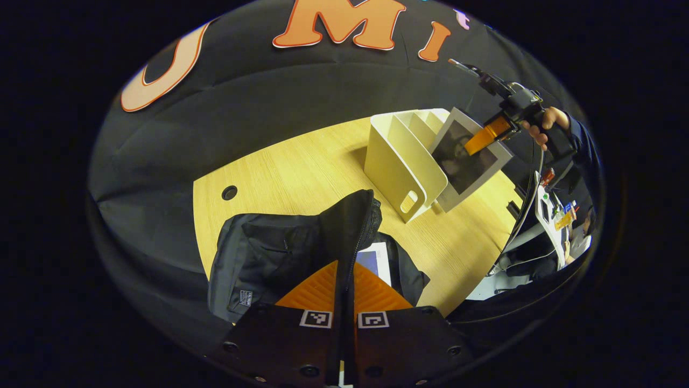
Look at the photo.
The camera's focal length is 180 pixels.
### Can you tell how far point (442, 215) is from the camera? Report lengths in mm. Leave out the unit.
432

### Is it more than 200mm from the camera to point (451, 84)? Yes or no?
yes

### From this vantage point, how far off is point (274, 252)? Report lengths in mm. Leave out the unit.
321

### In this picture, how far from the camera is point (342, 193)? Report lengths in mm. Leave out the unit.
460

### i need the depth for point (318, 188)
Report lengths in mm. Leave out the unit.
467

### What depth does the camera see point (297, 108) at? Report lengths in mm. Leave out the unit.
457

